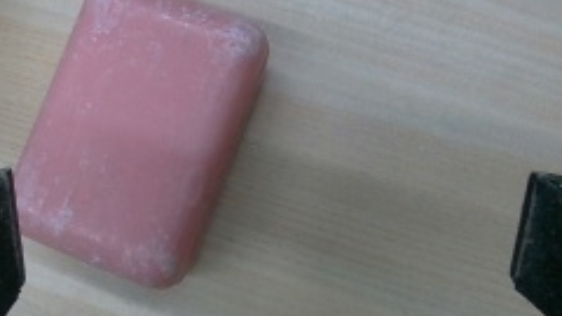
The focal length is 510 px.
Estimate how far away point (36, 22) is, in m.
0.173
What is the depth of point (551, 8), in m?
0.152
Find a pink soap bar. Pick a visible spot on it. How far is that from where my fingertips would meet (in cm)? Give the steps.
Where the fingertips would meet: pixel (261, 183), depth ≈ 11.2 cm
Pink soap bar: pixel (136, 129), depth ≈ 13.3 cm
Ahead = object depth − fingertip depth = 13.3 − 11.2 = 2.1 cm
Right of the fingertips ≈ -3.1 cm
Down from the fingertips ≈ -1.3 cm
Distance = √(ahead² + right² + down²) = √(2.1² + (-3.1)² + (-1.3)²) = 4.0 cm
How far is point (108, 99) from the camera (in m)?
0.134
